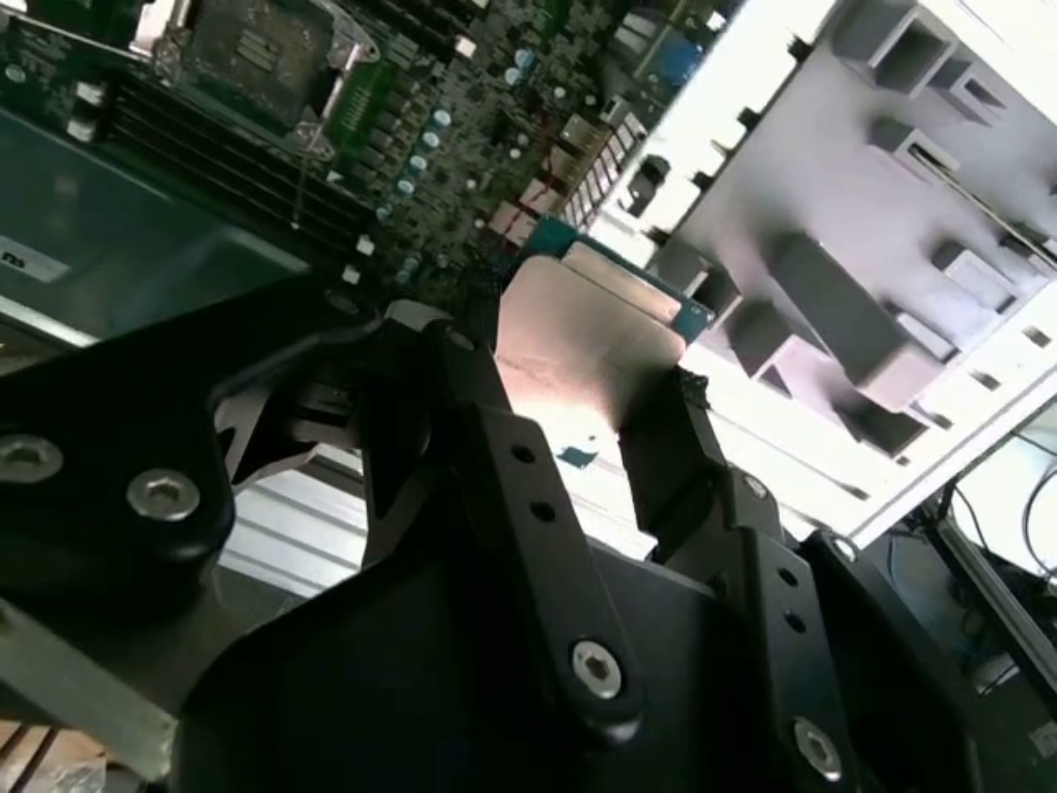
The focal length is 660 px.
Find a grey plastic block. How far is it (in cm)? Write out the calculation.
Position in the image: (886, 364)
Endpoints: (824, 346), (871, 298)
Span in the image = √((871 - 824)² + (346 - 298)²) = 67 px
True span ≈ 3.0 cm
Distance from the camera = focal length × true span / span in the image = 660 × 3.0 / 67 = 29.6 cm
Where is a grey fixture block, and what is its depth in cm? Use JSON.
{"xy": [960, 83], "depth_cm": 31.9}
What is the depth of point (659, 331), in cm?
14.2
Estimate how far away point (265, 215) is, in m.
0.361
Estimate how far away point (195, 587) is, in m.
0.063
